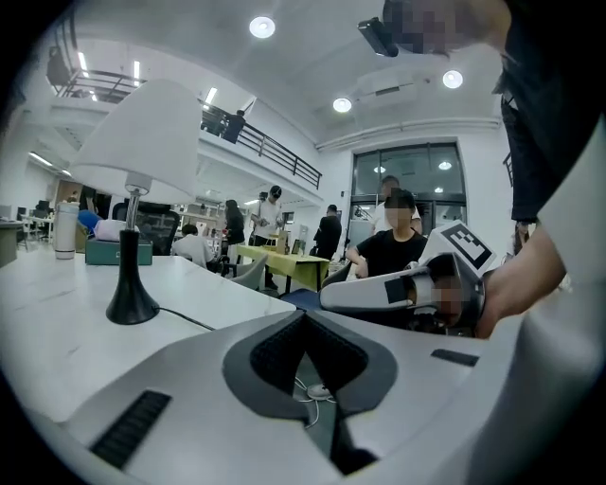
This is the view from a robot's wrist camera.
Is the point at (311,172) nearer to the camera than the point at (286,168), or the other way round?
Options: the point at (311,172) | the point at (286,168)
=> the point at (286,168)
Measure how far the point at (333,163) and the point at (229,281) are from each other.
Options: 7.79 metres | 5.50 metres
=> 5.50 metres
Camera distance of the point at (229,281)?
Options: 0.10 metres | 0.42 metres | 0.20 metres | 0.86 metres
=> 0.42 metres
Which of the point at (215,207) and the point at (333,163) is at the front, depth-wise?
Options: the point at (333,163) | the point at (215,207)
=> the point at (215,207)
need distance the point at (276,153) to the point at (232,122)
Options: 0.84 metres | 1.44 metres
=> 1.44 metres
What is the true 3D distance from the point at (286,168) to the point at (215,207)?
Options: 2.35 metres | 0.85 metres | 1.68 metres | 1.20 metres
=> 2.35 metres
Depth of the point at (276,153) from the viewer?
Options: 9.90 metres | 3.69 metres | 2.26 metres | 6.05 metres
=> 3.69 metres
